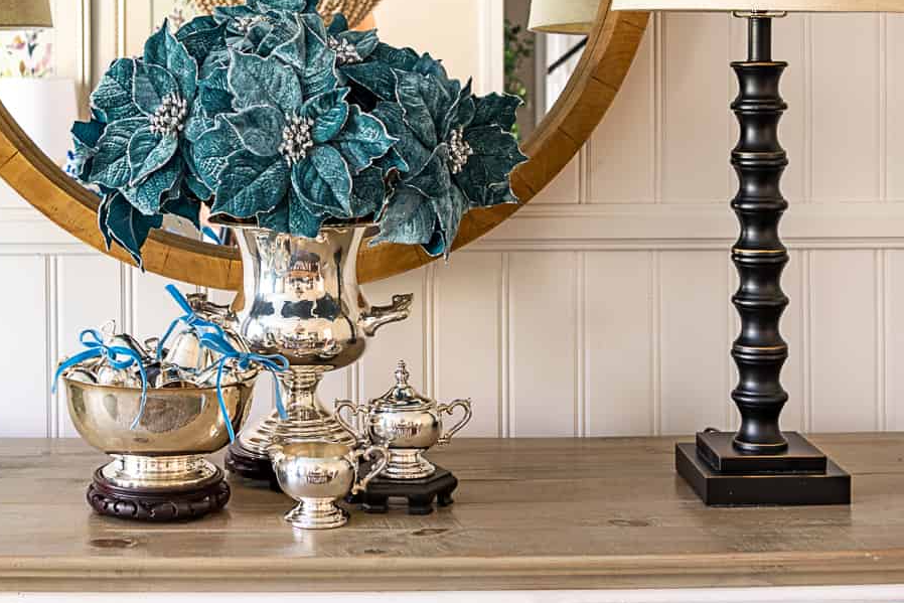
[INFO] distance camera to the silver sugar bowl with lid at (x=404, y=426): 207 cm
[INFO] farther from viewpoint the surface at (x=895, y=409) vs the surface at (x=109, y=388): the surface at (x=895, y=409)
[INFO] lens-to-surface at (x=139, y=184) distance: 203 cm
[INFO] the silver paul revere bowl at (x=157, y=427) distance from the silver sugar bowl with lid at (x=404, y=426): 26 cm
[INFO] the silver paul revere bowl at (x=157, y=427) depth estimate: 202 cm
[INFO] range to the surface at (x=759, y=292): 212 cm
